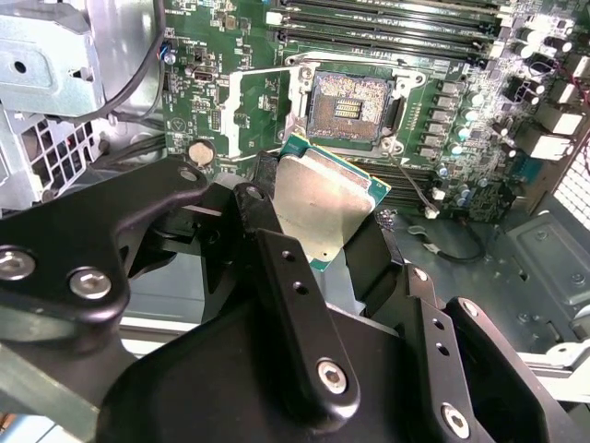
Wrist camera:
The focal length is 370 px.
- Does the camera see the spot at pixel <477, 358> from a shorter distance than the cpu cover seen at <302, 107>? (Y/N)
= Y
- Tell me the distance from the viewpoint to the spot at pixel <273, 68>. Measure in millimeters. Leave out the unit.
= 263
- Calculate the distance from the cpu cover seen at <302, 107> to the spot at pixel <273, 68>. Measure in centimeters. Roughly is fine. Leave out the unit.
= 3
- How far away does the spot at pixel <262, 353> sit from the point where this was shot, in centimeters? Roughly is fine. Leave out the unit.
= 7
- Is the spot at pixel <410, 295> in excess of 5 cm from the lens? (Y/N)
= Y
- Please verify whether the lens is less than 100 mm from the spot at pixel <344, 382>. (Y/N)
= Y
